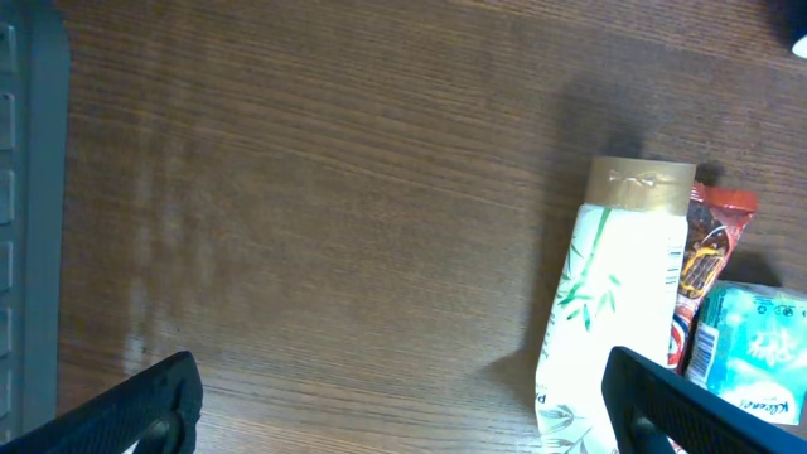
Question: What is the separation between the fingertips and the barcode seen at column 708, row 334? Reply in plain English.
Answer: Straight-line range from the fingertips to the barcode seen at column 708, row 334: 8.7 inches.

